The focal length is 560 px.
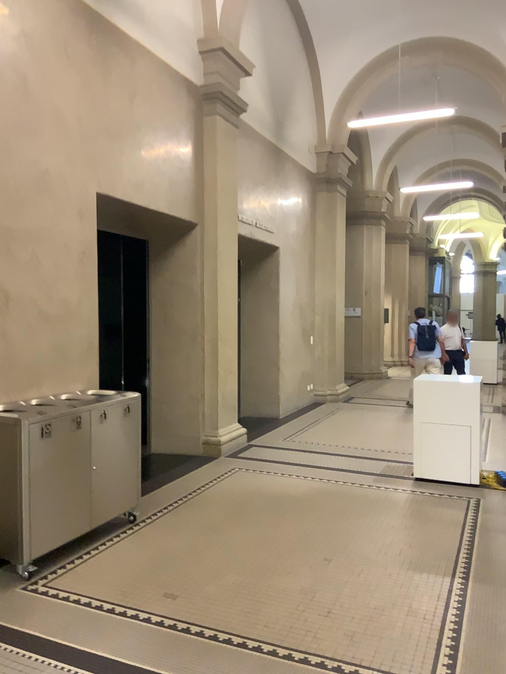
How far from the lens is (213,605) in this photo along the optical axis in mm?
3100

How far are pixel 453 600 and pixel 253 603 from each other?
3.68 feet

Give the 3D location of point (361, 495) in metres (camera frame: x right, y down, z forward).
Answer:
(0.97, 1.47, 4.98)

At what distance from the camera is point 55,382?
437 cm

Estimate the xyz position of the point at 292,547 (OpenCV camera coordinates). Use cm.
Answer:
(28, 151, 387)

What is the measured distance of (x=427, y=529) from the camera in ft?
13.6

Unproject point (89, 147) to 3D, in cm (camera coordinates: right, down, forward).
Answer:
(-137, -154, 472)

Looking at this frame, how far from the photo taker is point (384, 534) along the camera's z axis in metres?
4.07

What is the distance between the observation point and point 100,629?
289 cm

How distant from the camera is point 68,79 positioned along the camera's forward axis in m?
4.52

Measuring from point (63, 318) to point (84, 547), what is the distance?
1733 millimetres

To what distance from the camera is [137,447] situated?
4.43 m

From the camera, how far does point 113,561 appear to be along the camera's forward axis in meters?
3.66

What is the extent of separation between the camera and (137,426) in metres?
4.41

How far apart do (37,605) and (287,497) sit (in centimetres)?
234

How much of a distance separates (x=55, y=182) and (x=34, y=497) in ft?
7.76

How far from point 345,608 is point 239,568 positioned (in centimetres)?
76
